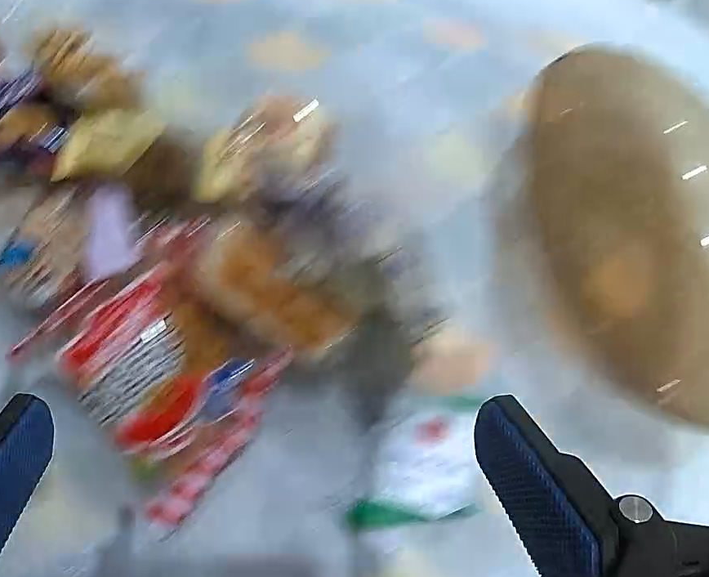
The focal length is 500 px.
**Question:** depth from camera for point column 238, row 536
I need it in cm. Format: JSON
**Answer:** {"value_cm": 22.5}

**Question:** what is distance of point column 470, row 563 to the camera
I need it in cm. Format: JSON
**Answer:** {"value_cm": 24.3}

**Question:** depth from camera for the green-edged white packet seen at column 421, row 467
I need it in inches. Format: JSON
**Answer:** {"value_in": 10.1}

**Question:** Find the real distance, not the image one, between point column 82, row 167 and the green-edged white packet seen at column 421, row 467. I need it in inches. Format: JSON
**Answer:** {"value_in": 9.3}

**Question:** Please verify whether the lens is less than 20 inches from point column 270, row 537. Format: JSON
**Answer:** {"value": true}

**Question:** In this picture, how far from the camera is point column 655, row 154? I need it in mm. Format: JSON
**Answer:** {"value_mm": 369}

